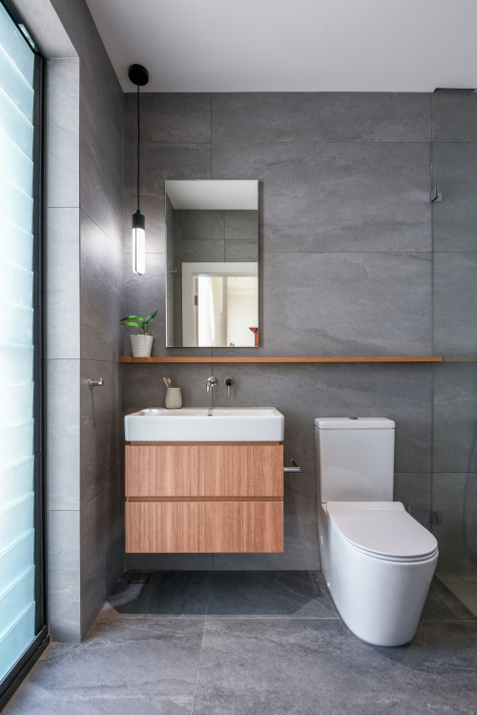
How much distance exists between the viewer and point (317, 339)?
7.20 feet

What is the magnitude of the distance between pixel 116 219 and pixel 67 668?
189 centimetres

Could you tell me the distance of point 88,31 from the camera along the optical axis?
1669 millimetres

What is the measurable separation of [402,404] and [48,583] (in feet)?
5.95

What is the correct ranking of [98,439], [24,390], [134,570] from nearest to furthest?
[24,390] → [98,439] → [134,570]

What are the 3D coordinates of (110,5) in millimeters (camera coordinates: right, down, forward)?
(-517, -1421, 1665)

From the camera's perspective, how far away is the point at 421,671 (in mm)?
1431

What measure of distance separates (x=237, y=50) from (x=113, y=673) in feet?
8.49

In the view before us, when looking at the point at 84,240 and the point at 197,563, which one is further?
the point at 197,563

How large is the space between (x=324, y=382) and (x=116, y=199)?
142cm

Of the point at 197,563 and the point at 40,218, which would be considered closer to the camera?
the point at 40,218

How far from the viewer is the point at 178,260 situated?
220cm

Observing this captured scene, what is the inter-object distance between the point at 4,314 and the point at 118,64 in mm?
1472

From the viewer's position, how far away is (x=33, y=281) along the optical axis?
1.51 metres

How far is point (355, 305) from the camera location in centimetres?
220

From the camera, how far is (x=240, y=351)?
221 centimetres

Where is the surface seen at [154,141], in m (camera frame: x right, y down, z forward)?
(-0.45, -1.15, 2.20)

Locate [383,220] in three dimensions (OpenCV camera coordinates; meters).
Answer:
(0.77, -0.73, 2.20)

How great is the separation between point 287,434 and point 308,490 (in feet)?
1.05

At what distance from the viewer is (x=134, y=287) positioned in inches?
86.8

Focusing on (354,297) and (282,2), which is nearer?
(282,2)

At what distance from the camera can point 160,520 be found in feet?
5.67

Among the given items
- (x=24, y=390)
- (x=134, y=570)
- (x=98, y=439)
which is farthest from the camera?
(x=134, y=570)
